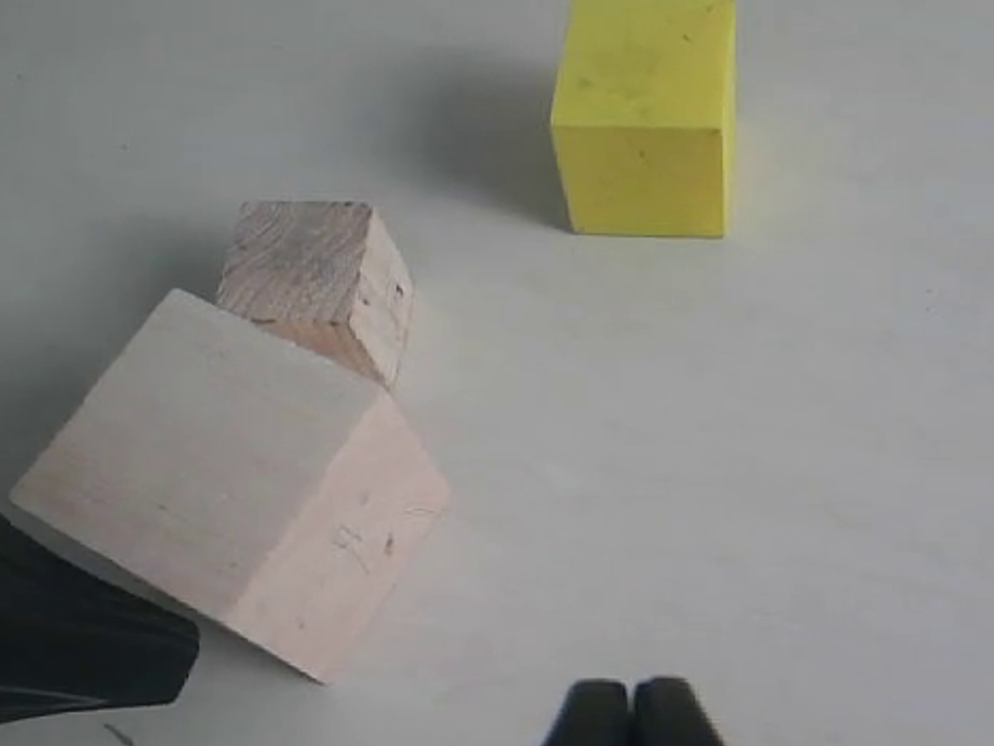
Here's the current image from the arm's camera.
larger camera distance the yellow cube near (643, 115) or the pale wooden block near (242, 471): yellow cube
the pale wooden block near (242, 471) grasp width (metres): 0.105
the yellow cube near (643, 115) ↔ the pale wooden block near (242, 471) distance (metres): 0.179
